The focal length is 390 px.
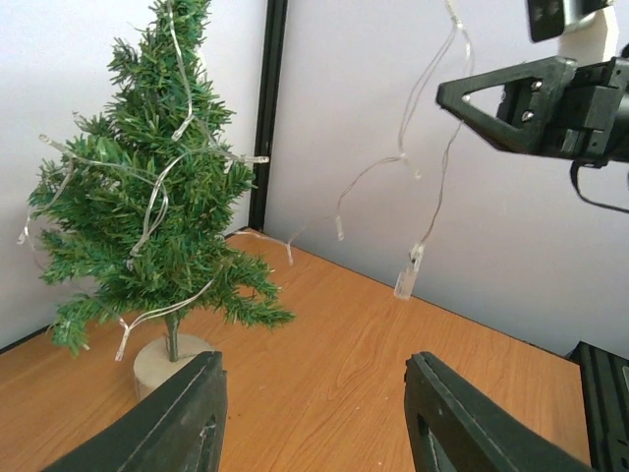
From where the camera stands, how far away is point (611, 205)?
1.976 ft

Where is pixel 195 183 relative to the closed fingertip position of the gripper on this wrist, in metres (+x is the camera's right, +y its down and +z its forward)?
(-0.089, -0.075, 0.196)

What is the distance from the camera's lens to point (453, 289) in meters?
0.783

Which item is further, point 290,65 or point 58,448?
point 290,65

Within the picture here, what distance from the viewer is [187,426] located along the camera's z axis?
76 mm

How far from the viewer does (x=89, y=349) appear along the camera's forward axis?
0.524 meters

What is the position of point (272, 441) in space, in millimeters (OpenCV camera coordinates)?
(-45, 237, 445)

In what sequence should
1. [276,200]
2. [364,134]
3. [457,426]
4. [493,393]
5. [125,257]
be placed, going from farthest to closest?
[276,200], [364,134], [493,393], [125,257], [457,426]

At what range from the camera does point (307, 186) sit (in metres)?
0.878

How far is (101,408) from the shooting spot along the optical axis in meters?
0.448

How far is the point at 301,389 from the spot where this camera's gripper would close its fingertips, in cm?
45.4

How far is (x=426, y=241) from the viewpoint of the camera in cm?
78.3

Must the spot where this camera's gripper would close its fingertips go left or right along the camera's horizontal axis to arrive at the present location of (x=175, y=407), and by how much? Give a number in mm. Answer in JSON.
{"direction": "left", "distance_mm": 26}

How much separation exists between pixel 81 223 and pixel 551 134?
1.268ft

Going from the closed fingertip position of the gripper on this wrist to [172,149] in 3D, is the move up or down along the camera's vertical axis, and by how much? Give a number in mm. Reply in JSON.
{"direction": "up", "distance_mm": 106}

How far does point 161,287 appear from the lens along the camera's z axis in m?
0.348

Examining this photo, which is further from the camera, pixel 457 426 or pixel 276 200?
pixel 276 200

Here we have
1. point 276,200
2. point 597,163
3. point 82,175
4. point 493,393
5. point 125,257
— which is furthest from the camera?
point 276,200

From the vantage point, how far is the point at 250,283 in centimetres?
36.6

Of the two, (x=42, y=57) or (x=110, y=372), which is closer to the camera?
(x=42, y=57)

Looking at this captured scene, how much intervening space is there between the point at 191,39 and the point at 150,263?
175mm

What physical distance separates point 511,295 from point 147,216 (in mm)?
686

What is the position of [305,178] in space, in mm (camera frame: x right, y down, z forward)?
(-14, -133, 874)

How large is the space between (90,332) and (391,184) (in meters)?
0.586

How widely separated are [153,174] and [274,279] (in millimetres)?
473

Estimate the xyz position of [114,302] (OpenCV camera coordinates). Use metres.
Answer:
(-0.175, 0.058, 0.339)

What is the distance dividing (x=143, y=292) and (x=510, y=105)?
34.5 cm
